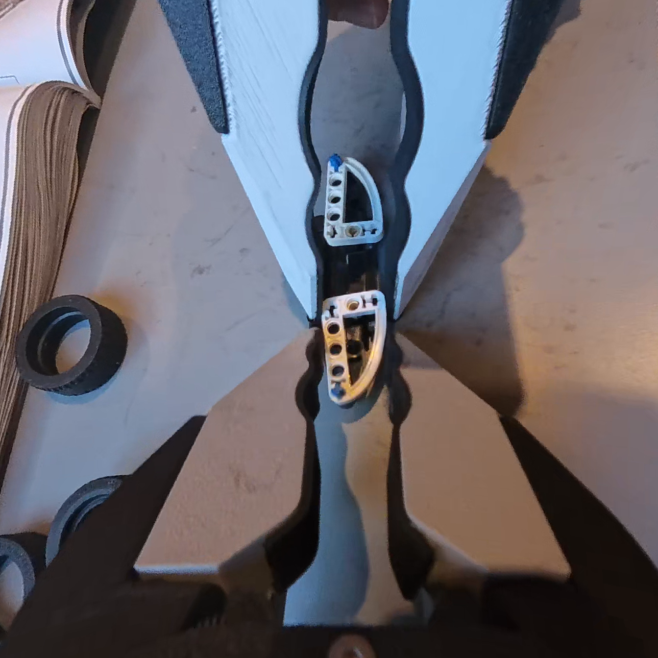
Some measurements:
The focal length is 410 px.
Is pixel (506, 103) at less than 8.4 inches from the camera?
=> yes
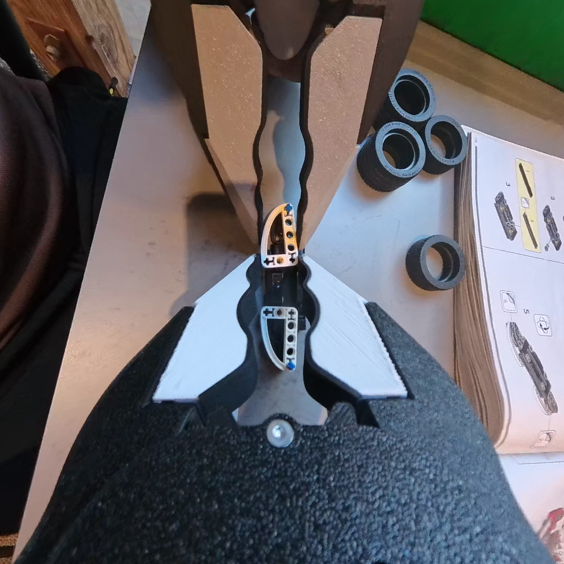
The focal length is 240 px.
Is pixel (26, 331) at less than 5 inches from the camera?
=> no
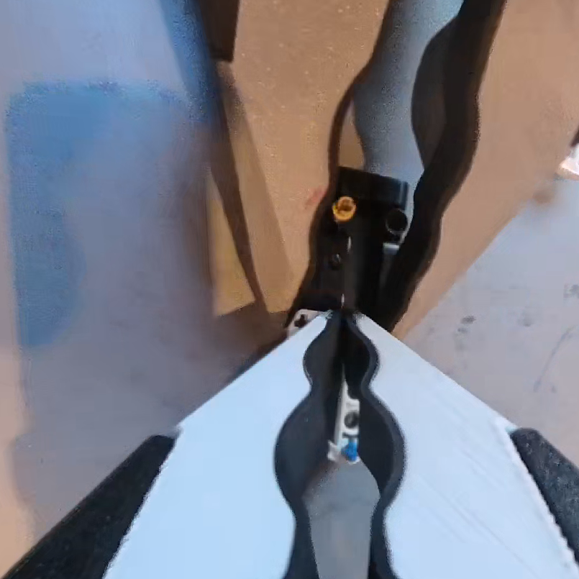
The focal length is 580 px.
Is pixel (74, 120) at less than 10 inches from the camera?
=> yes
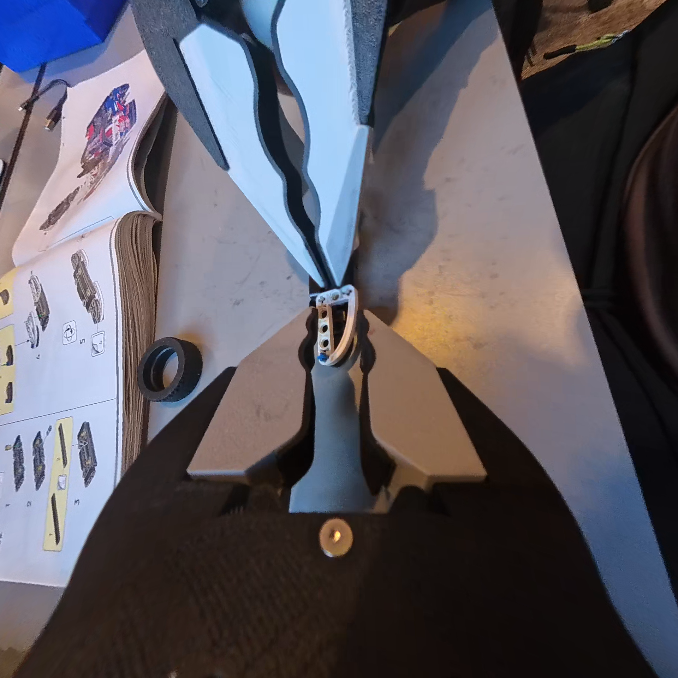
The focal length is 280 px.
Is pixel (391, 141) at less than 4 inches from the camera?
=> no
